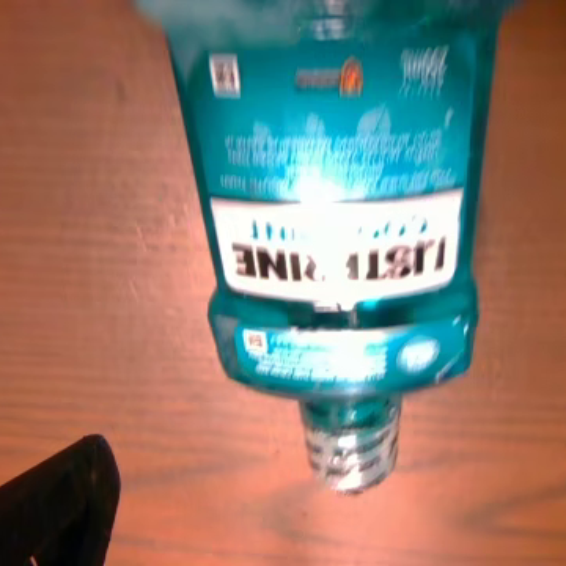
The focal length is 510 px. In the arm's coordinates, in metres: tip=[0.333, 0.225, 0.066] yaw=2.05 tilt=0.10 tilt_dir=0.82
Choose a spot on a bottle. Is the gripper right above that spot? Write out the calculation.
Bottle: pixel (334, 87)
Going straight down, the gripper lands at: (354, 363)
Gap right in the picture ≈ -0.003 m
Gap up in the picture ≈ 0.063 m
Picture right, in the arm's axes = (cos(yaw), sin(yaw)) = (cos(2.05), sin(2.05)) = (-0.461, 0.887)
Picture up, in the arm's axes = (-sin(yaw), cos(yaw)) = (-0.887, -0.461)
Move = gap right × picture right + gap up × picture up = -0.003 × (-0.461, 0.887) + 0.063 × (-0.887, -0.461) = (-0.054, -0.032) m
New position = tip + move = (0.333, 0.225) + (-0.054, -0.032) = (0.279, 0.193) m
Length of the move = √((-0.054)² + (-0.032)²) = 0.063 m
Lined up (within 0.02 m)? 0.063 ≥ 0.02, so no
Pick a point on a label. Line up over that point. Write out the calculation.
Label: pixel (340, 253)
Going straight down, the gripper lands at: (354, 363)
Gap right in the picture ≈ -0.003 m
Gap up in the picture ≈ 0.029 m
Picture right, in the arm's axes = (cos(yaw), sin(yaw)) = (cos(2.05), sin(2.05)) = (-0.461, 0.887)
Picture up, in the arm's axes = (-sin(yaw), cos(yaw)) = (-0.887, -0.461)
Move = gap right × picture right + gap up × picture up = -0.003 × (-0.461, 0.887) + 0.029 × (-0.887, -0.461) = (-0.024, -0.016) m
New position = tip + move = (0.333, 0.225) + (-0.024, -0.016) = (0.309, 0.209) m
Length of the move = √((-0.024)² + (-0.016)²) = 0.029 m
Lined up already (within 0.02 m)? 0.029 ≥ 0.02, so no
